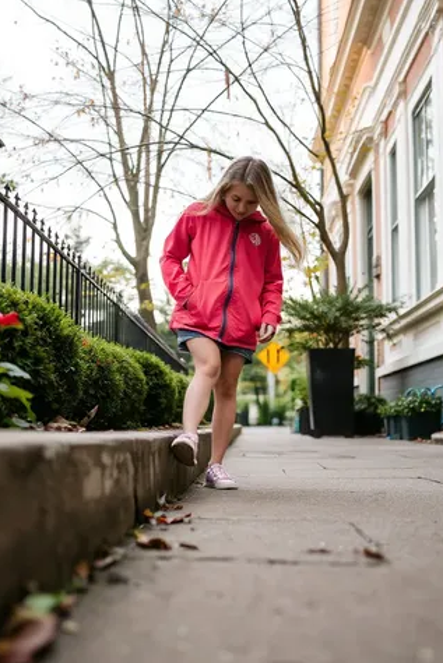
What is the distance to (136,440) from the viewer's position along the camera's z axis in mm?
2403

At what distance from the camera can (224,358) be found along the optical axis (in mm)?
3867

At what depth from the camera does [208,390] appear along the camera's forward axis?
3647 mm

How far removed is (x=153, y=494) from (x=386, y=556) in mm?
1051

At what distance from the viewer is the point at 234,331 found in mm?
3725

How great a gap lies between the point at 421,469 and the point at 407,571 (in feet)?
10.1

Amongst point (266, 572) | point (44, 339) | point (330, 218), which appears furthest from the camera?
point (330, 218)

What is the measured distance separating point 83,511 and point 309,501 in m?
1.66

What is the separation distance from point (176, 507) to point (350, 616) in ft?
5.42

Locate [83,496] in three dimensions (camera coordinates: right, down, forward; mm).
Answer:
(-333, 397, 1719)

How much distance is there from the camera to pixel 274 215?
12.8 feet

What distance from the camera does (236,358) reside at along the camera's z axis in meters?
3.83

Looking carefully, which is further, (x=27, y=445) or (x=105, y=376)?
(x=105, y=376)

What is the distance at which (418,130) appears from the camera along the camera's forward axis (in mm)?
11140

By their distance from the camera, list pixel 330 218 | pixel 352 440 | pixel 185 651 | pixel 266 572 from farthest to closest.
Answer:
pixel 330 218, pixel 352 440, pixel 266 572, pixel 185 651

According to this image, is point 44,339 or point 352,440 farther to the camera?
point 352,440

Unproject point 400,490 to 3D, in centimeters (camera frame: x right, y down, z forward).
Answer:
(89, 79, 356)

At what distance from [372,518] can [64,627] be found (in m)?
1.59

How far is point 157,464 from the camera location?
2.85 metres

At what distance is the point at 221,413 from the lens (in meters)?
4.02

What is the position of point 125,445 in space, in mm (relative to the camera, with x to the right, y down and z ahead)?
(-298, 353, 2202)

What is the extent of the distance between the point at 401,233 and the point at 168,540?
1014cm

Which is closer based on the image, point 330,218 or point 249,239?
point 249,239
